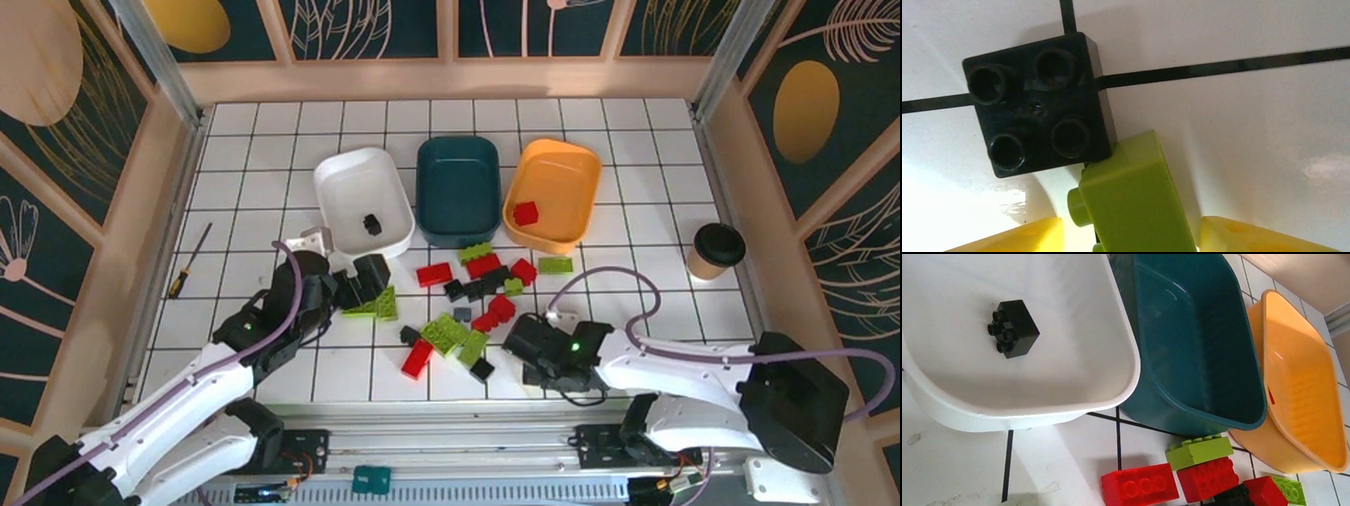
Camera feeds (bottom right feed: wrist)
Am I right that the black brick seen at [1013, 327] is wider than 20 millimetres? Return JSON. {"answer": true}
